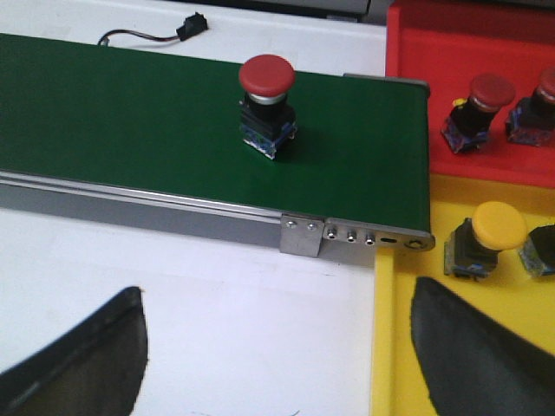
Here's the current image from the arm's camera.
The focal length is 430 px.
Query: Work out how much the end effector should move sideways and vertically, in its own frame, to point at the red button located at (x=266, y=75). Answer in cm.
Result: left 1.0cm; up 4.6cm
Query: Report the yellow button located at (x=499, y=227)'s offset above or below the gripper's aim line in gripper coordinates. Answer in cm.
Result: down 5.4cm
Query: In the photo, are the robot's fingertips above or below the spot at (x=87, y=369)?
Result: above
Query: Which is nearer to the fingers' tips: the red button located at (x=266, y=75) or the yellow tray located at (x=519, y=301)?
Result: the red button
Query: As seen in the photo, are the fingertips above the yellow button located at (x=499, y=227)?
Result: no
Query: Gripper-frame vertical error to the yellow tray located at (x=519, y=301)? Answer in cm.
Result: down 13.1cm
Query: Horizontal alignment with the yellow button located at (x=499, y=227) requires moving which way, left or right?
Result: right
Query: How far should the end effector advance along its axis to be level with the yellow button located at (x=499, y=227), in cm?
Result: 17.8cm
